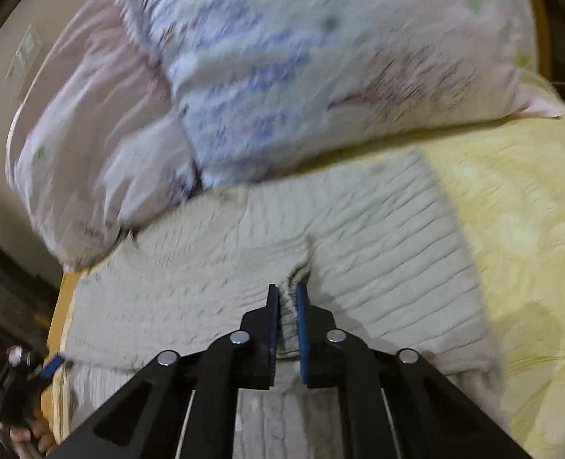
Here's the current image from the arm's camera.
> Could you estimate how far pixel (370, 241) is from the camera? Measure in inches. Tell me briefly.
It's roughly 5.7 inches from the lens.
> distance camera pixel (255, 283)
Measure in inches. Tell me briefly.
Depth: 6.8 inches.
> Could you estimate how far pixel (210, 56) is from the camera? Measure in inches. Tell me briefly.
Depth: 5.9 inches.
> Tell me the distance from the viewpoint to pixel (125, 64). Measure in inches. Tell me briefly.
I'd estimate 6.6 inches.
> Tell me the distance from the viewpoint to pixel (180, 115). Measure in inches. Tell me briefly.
Close to 8.2 inches.
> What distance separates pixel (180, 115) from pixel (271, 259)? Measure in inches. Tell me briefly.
The distance is about 6.9 inches.
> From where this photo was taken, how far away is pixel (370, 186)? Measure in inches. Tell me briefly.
Close to 6.7 inches.
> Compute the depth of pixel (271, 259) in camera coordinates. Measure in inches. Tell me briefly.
The camera is 7.1 inches from pixel (271, 259).
